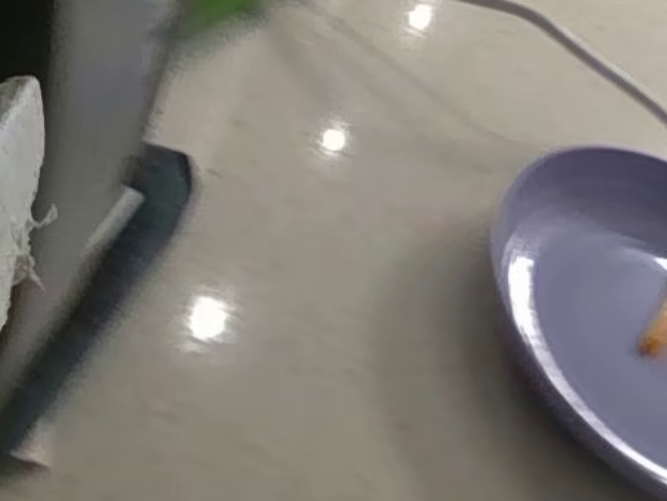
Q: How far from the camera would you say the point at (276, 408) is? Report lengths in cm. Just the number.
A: 36.0
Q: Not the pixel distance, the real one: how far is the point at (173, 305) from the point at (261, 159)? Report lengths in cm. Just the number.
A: 9.0
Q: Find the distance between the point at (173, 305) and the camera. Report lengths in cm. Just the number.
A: 37.7
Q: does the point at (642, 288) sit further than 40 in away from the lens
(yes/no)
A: no
